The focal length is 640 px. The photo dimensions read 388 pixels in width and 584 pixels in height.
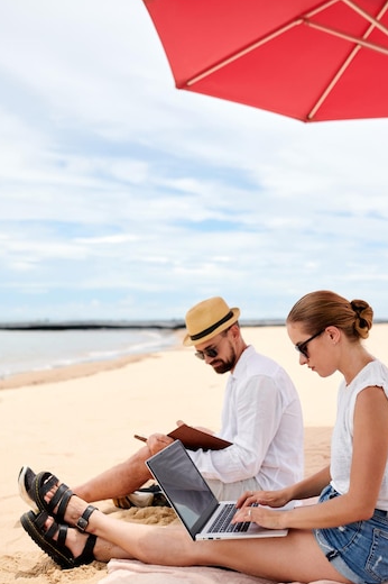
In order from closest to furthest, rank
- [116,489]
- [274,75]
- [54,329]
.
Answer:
[116,489], [274,75], [54,329]

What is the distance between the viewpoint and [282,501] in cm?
284

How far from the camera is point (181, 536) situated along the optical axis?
297 centimetres

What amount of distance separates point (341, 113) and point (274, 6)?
175 centimetres

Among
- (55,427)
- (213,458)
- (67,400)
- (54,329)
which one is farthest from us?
(54,329)

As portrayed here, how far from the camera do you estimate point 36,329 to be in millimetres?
70532

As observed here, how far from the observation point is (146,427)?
765 cm

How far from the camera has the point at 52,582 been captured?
302 centimetres

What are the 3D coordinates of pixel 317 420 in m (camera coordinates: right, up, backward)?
(1.47, -1.53, -7.59)

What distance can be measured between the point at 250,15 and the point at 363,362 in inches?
134

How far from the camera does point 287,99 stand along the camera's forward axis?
238 inches

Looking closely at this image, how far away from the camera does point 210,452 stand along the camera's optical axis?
328 cm

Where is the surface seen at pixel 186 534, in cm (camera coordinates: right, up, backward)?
(-3, -112, -297)

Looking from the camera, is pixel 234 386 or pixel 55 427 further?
pixel 55 427

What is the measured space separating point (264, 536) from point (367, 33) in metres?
4.55

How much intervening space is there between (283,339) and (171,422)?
16765 millimetres

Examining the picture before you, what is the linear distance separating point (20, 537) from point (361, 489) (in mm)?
2367

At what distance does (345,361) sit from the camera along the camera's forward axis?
248cm

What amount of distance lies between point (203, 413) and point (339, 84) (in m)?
4.57

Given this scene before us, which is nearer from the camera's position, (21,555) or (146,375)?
(21,555)

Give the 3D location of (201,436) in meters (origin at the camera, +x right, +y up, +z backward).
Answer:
(0.04, -0.72, -3.21)

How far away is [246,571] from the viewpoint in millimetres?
2805

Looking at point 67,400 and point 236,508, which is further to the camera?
point 67,400
